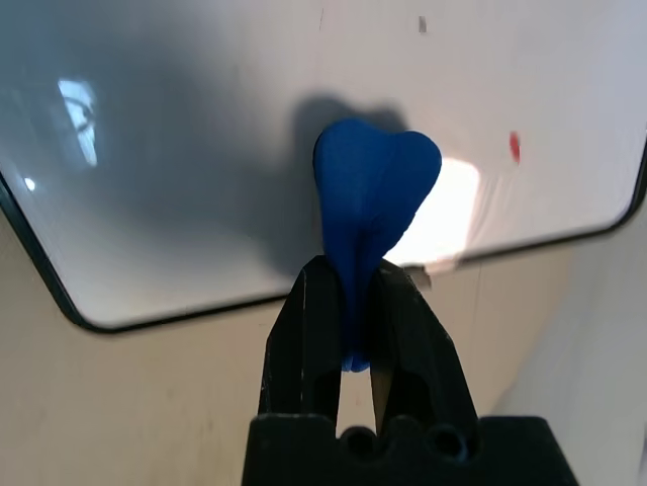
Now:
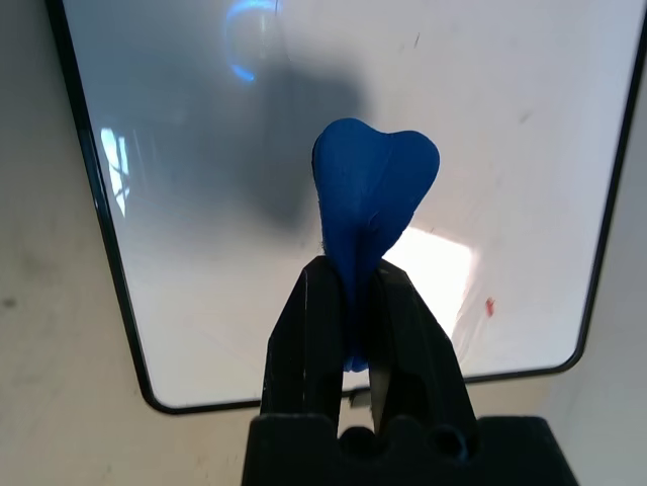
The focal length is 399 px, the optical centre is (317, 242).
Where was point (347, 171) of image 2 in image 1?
moved
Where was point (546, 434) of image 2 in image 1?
on the gripper
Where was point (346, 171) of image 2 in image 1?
moved
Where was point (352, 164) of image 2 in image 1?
moved
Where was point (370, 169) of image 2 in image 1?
moved
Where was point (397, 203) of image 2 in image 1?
on the gripper
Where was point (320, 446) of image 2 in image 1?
on the gripper
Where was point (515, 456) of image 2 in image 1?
on the gripper
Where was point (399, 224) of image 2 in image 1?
on the gripper
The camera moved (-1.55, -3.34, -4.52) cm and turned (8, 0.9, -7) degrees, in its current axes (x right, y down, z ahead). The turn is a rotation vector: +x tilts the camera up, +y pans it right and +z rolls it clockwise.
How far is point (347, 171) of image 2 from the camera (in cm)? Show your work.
Match in image 1: it moved, so can't triangulate
Depth by eye ≈ 10.5 cm
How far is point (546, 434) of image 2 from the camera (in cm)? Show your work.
Match in image 1: it moves with the camera, so can't triangulate
Depth by eye ≈ 6.1 cm
